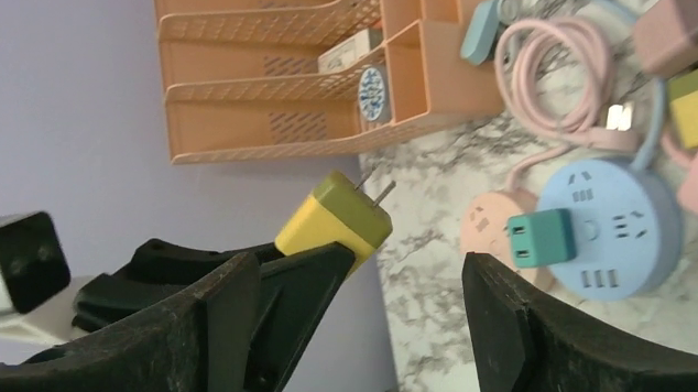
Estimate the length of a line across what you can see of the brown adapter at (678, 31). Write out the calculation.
True size ≈ 4.3 cm
Edges: (660, 0), (696, 61)
Size in pixels = √((696 - 660)² + (61 - 0)²) = 71 px
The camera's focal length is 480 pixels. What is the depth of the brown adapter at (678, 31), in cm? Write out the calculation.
Distance from the camera = focal length · true size / size in pixels = 480 · 4.3 / 71 = 29.1 cm
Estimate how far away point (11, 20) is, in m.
0.60
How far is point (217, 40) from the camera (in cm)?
63.1
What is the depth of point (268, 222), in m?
0.71
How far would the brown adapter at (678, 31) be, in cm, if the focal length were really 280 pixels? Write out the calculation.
Distance from the camera = focal length · true size / size in pixels = 280 · 4.3 / 71 = 17.0 cm
